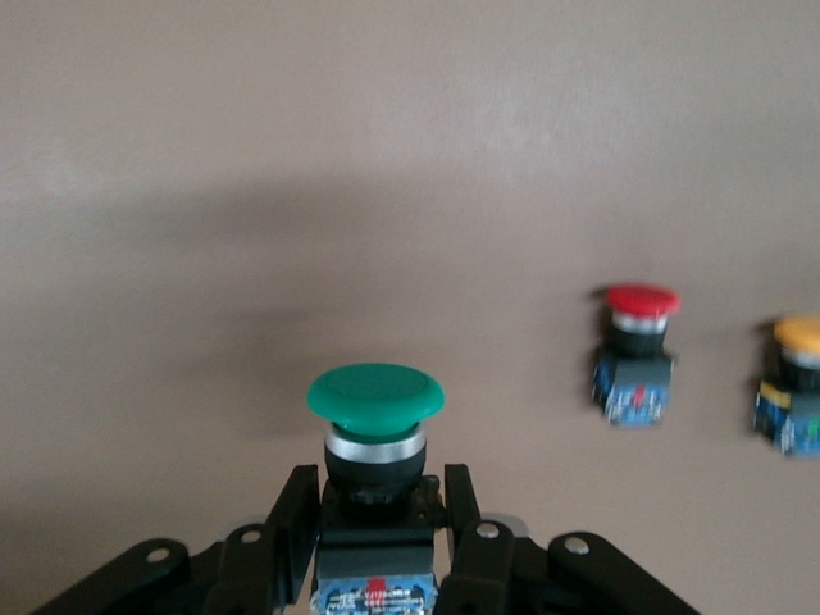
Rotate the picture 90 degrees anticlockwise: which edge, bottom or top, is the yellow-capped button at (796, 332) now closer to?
Top.
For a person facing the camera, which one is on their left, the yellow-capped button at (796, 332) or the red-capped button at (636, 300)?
The yellow-capped button.
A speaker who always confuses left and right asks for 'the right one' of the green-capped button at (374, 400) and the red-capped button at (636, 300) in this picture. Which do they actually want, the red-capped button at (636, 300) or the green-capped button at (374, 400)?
The green-capped button.
